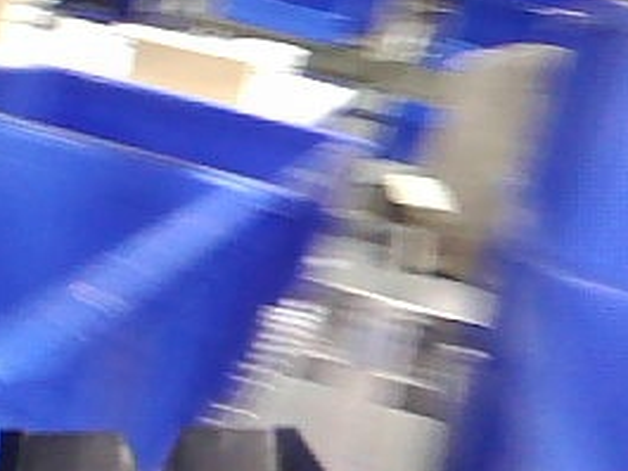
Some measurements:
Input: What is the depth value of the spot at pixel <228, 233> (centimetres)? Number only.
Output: 60.8
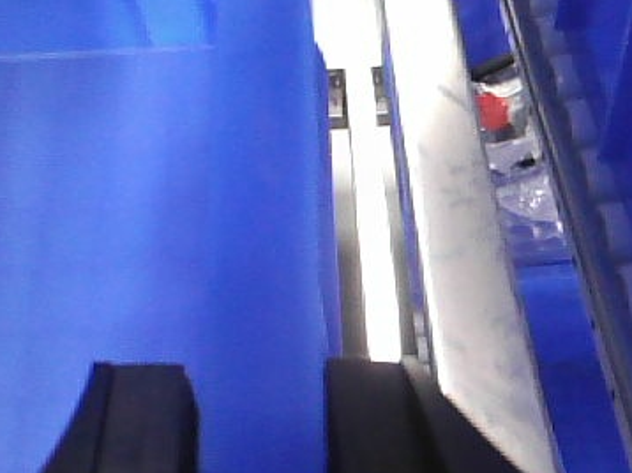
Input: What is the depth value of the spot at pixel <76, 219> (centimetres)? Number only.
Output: 29.2
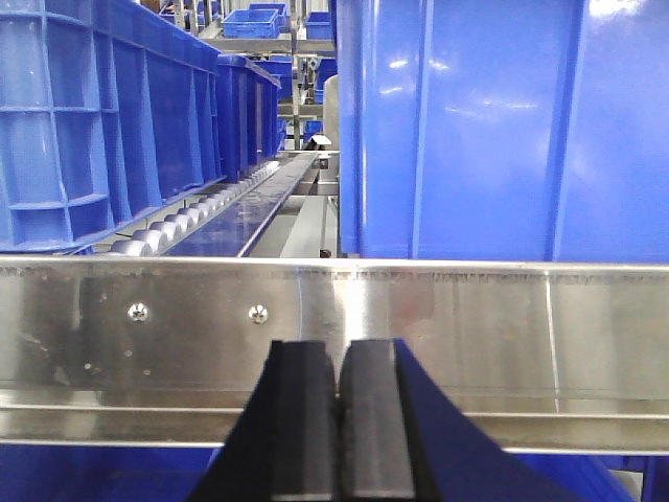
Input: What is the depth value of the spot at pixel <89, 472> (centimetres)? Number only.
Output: 90.6
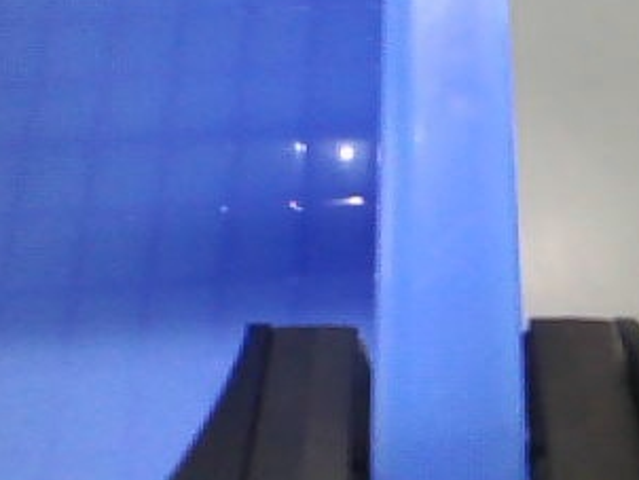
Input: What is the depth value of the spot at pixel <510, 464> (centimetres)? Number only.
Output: 10.3
